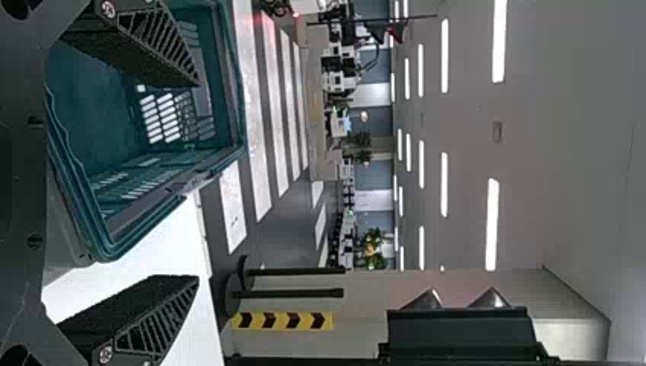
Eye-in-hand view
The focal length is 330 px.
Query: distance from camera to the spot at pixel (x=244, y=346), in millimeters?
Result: About 2606 millimeters from the camera.
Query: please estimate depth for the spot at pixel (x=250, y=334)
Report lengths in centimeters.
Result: It's about 258 centimeters away.
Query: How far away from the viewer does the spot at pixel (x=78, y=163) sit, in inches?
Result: Its depth is about 8 inches.
